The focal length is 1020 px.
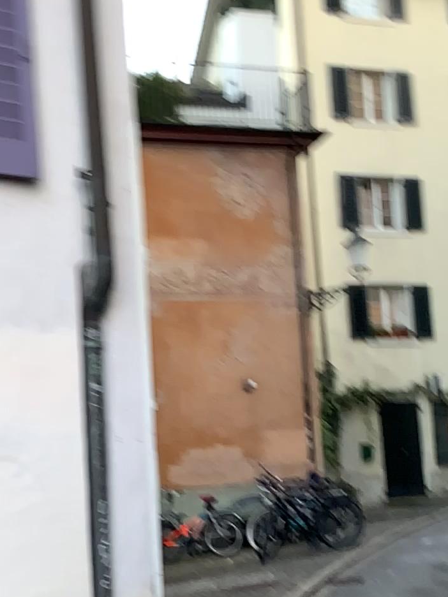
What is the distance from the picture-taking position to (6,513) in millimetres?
4566

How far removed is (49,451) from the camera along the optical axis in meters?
4.77

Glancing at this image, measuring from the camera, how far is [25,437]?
4.71 metres

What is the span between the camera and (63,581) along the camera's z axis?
4676 millimetres
